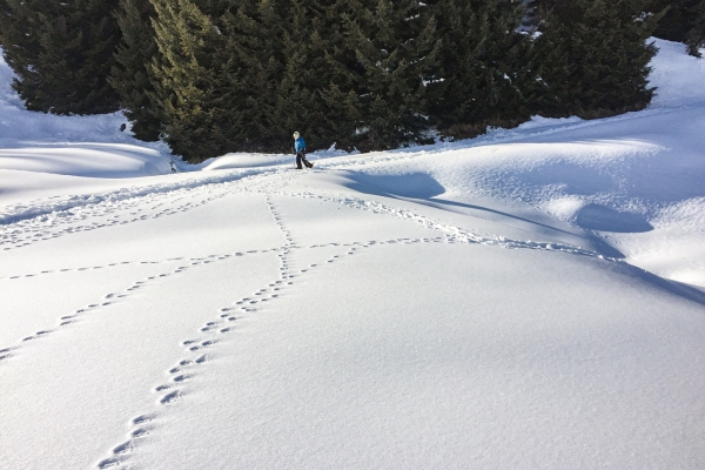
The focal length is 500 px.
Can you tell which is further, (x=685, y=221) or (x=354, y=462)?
(x=685, y=221)

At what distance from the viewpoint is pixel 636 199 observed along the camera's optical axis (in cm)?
1091

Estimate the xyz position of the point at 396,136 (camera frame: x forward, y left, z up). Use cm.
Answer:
(2114, -187, 416)

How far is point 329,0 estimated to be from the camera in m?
21.2

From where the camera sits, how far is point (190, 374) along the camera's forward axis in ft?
10.6

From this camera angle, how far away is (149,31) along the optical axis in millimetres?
25500

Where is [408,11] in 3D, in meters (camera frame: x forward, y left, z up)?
(20.27, -2.27, 9.10)

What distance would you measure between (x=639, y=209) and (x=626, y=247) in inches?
80.7

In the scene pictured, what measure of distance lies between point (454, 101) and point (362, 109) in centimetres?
410

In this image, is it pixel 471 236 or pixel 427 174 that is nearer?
pixel 471 236

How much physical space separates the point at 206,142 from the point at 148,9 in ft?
31.8

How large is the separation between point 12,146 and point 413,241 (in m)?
21.8

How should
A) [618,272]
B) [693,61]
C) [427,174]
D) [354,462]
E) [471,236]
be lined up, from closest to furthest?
[354,462] → [618,272] → [471,236] → [427,174] → [693,61]

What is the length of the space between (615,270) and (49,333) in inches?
231

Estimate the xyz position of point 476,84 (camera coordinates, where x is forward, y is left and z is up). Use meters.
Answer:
(21.34, -5.31, 6.47)

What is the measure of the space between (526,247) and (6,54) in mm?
30825

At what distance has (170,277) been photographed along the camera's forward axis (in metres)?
5.39

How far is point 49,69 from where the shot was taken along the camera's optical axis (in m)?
26.4

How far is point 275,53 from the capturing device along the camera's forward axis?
22.6 m

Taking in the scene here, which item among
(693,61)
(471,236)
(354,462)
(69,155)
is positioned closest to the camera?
(354,462)

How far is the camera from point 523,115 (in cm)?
2164

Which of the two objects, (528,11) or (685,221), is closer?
(685,221)

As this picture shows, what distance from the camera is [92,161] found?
17281 millimetres
